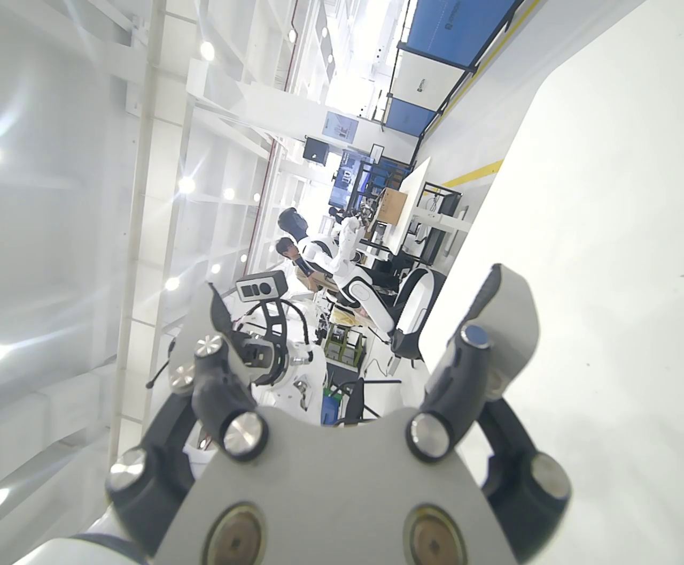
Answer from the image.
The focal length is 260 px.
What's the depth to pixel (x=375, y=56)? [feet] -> 16.1 feet
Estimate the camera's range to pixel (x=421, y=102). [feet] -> 12.4 feet
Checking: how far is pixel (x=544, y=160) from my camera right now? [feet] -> 1.2 feet
